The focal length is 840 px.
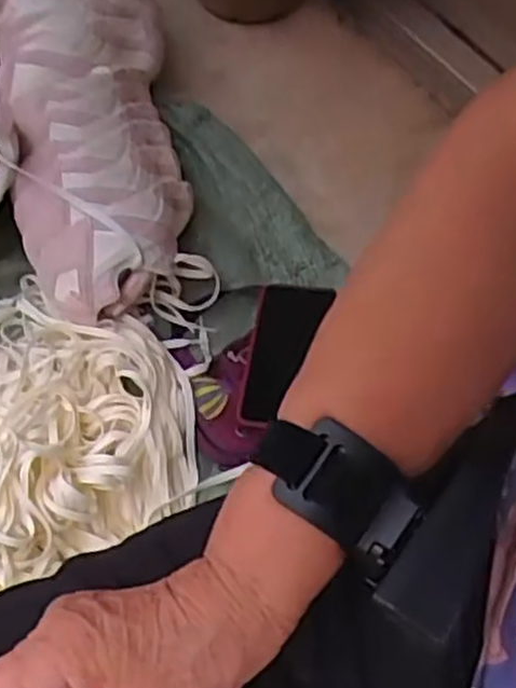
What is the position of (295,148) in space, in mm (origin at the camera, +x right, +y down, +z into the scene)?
(46, -244, 1072)

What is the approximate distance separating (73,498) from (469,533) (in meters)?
0.462

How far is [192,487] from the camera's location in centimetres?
76.2

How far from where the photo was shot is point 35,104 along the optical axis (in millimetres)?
888

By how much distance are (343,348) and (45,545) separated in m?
0.493

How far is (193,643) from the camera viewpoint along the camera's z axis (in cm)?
28.4

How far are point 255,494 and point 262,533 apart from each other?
14mm

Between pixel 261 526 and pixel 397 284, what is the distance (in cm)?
10.0

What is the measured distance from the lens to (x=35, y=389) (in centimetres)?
75.7

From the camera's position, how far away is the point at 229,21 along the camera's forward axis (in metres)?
1.193

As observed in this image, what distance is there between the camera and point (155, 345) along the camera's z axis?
32.45 inches

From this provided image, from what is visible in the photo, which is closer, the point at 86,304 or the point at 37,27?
the point at 86,304

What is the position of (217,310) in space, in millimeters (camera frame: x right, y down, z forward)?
(-43, -36, 893)

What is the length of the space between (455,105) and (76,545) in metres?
0.757

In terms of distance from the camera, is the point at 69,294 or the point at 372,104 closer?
the point at 69,294

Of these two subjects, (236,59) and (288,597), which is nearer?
(288,597)

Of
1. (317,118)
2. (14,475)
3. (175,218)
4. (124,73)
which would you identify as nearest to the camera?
(14,475)

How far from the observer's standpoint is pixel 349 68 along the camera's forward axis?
45.32 inches

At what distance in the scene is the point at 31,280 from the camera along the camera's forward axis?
87.7 cm

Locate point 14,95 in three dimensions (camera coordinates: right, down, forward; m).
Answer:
(-0.259, -0.263, 0.900)

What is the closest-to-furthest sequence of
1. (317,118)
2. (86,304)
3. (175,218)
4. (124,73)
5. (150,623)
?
1. (150,623)
2. (86,304)
3. (175,218)
4. (124,73)
5. (317,118)

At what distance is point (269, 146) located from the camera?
3.371ft

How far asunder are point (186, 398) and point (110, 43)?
0.443 metres
